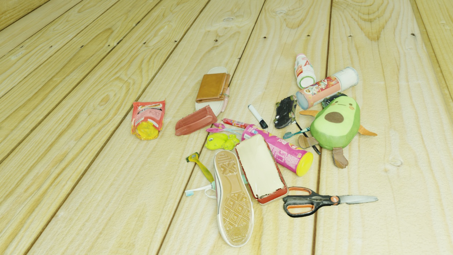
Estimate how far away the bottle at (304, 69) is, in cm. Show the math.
Edges: (298, 54), (308, 86)
Actual size parallel to the image plane: about 12.6 cm
Size in pixels = sqrt((308 - 298)^2 + (86 - 54)^2) = 34 px
Focal length: about 320 px
Depth = focal length * actual size / size in pixels = 320 * 12.6 / 34 = 118.6 cm
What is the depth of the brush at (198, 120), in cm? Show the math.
Edges: (175, 133), (214, 113)
Actual size parallel to the image plane: about 14.5 cm
Size in pixels = sqrt((214 - 175)^2 + (133 - 113)^2) = 44 px
Depth = focal length * actual size / size in pixels = 320 * 14.5 / 44 = 105.5 cm
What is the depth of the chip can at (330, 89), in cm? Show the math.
Edges: (297, 102), (357, 72)
Actual size parallel to the image plane: about 22.7 cm
Size in pixels = sqrt((357 - 297)^2 + (102 - 72)^2) = 67 px
Depth = focal length * actual size / size in pixels = 320 * 22.7 / 67 = 108.4 cm
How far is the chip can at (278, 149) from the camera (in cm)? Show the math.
Edges: (242, 133), (310, 167)
Actual size parallel to the image plane: about 21.8 cm
Size in pixels = sqrt((310 - 242)^2 + (167 - 133)^2) = 76 px
Depth = focal length * actual size / size in pixels = 320 * 21.8 / 76 = 91.8 cm
